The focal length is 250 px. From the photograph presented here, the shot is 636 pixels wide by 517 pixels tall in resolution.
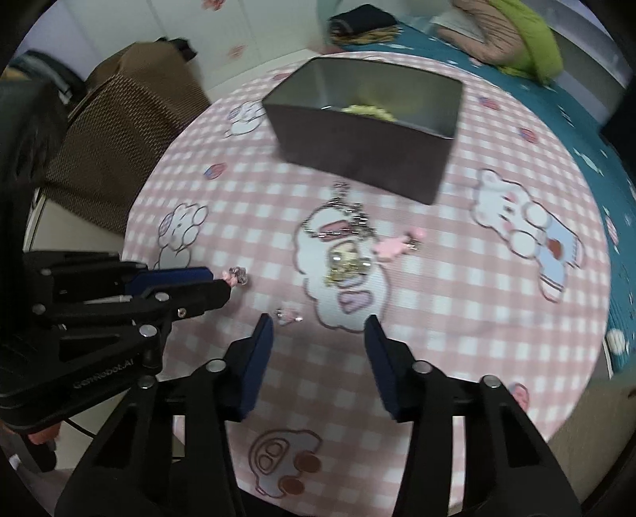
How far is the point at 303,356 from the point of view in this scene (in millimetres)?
151

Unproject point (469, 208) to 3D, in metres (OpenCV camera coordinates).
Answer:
(0.121, -0.040, 0.166)

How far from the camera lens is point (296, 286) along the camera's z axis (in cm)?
17.0

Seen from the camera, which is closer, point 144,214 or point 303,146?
point 303,146

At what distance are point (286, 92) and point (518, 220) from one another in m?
0.227

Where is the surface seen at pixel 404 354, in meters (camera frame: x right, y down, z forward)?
(0.034, 0.038, 0.087)

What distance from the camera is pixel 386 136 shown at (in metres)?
0.135

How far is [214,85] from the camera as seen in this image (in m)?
1.015

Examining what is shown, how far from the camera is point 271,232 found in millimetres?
191

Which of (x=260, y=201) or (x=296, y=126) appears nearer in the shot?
(x=296, y=126)

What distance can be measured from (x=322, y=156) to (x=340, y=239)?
0.228 feet

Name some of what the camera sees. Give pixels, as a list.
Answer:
- brown dotted chair (119,131)

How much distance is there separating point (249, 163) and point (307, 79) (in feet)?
0.341

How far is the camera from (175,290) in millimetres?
108

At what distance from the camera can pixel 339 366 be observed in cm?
14.4

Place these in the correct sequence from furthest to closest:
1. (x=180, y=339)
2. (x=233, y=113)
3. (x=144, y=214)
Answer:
(x=233, y=113)
(x=144, y=214)
(x=180, y=339)

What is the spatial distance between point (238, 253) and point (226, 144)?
0.147 meters

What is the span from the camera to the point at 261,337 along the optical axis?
0.100 m
